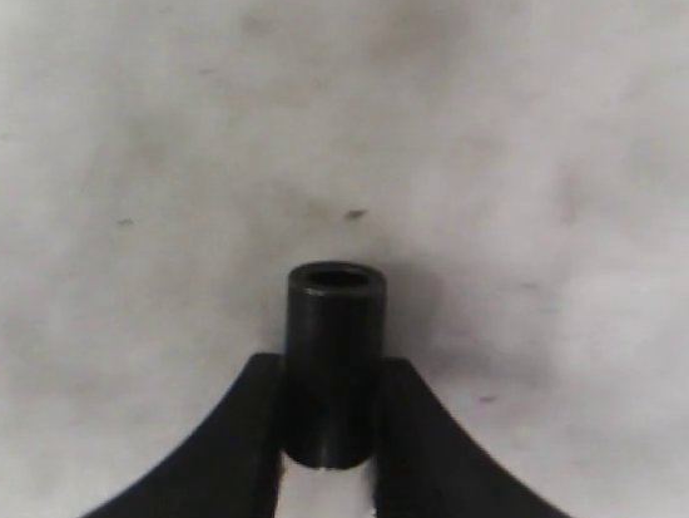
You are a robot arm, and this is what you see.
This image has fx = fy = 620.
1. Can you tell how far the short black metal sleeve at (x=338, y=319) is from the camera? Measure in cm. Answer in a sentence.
Its depth is about 10.2 cm.
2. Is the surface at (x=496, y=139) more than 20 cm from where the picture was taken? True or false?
false
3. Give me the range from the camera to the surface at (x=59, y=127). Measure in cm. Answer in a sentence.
It's 11.8 cm away.
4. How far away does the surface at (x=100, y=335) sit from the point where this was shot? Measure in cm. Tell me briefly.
Roughly 12.6 cm.
